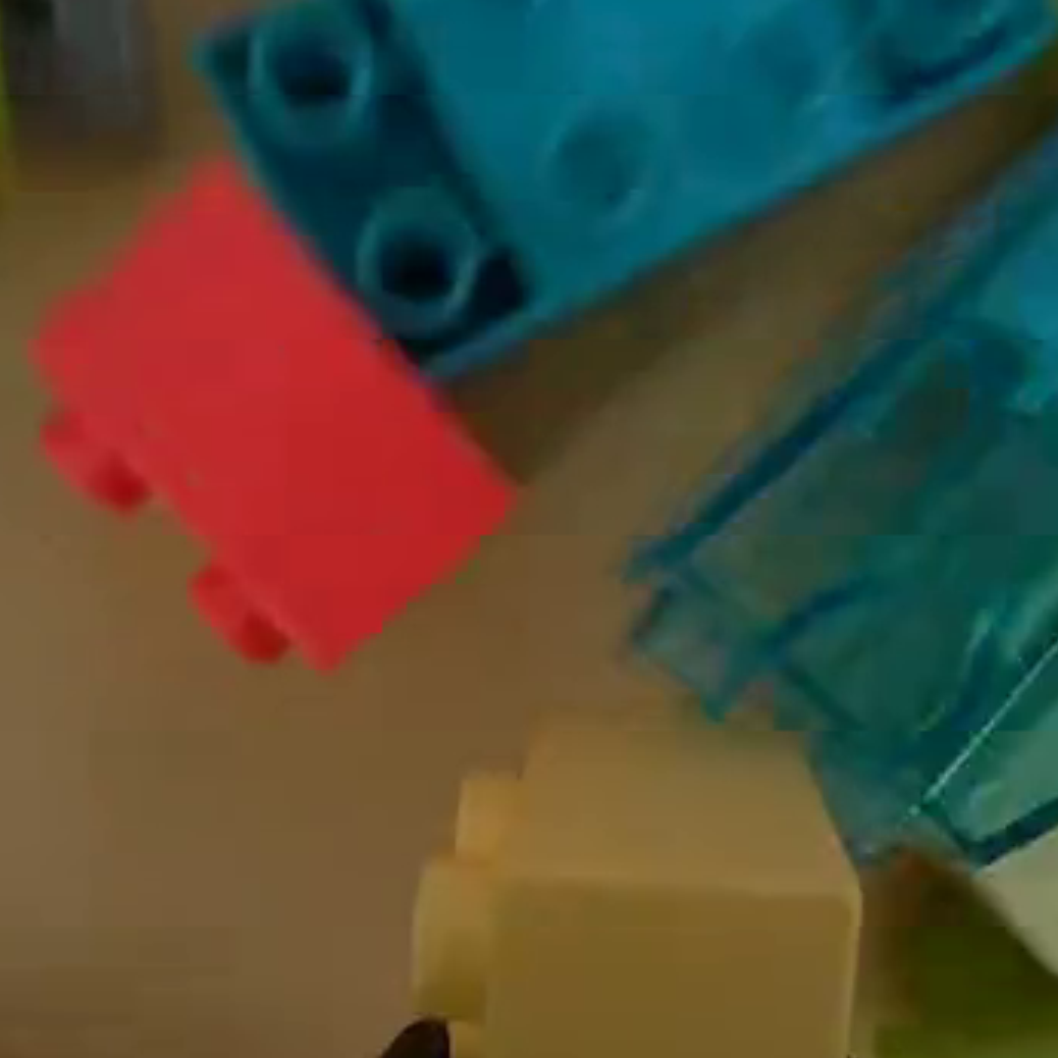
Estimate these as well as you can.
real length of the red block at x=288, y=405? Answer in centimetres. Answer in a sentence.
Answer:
The longest side of the red block at x=288, y=405 is approximately 2.8 centimetres.
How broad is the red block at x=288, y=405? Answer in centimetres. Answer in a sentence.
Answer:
Edge to edge, the red block at x=288, y=405 spans 1.7 centimetres.
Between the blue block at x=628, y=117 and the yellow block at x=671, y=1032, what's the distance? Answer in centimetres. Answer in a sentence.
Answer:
The distance from the blue block at x=628, y=117 to the yellow block at x=671, y=1032 is 6.2 centimetres.
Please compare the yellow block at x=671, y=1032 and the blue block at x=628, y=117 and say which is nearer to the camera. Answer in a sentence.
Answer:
Comparing how far the yellow block at x=671, y=1032 and the blue block at x=628, y=117 are from the camera, the nearer is the yellow block.
